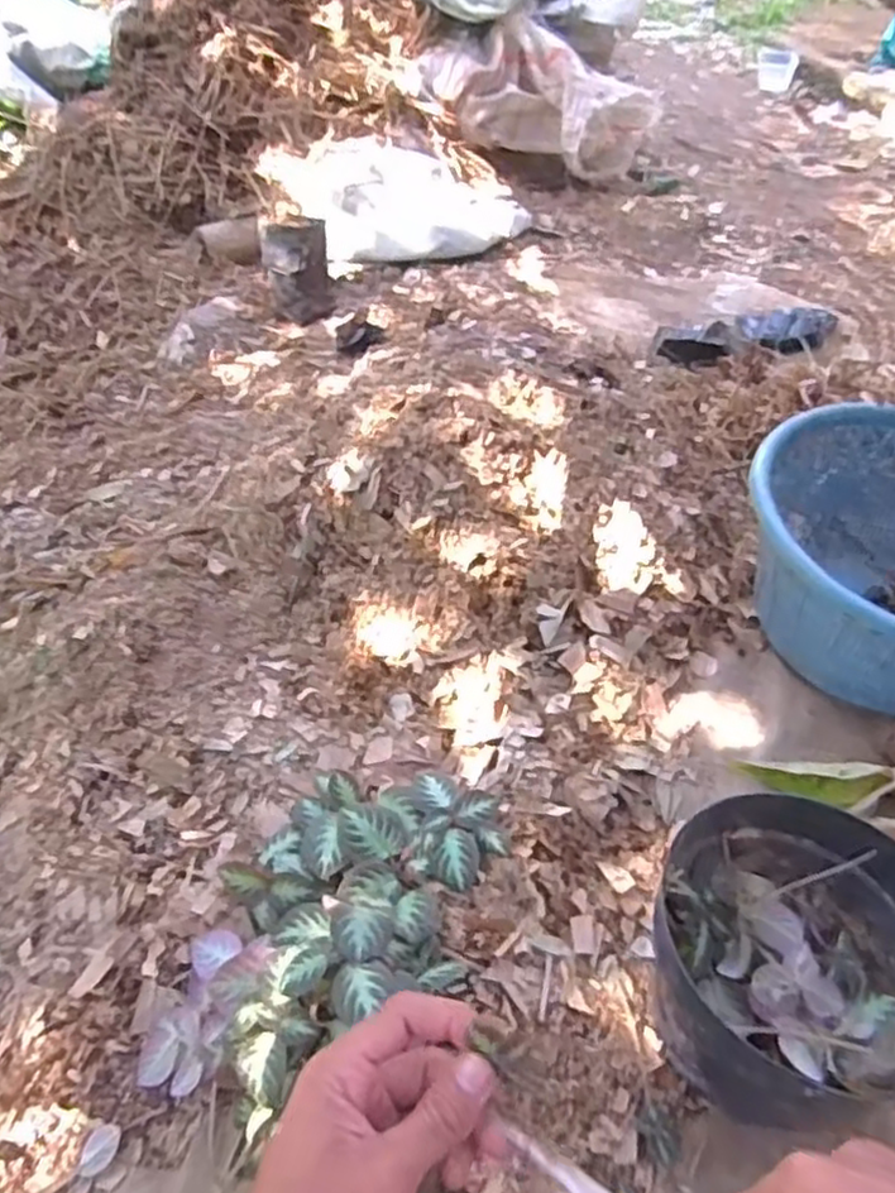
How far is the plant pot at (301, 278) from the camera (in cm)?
157.4
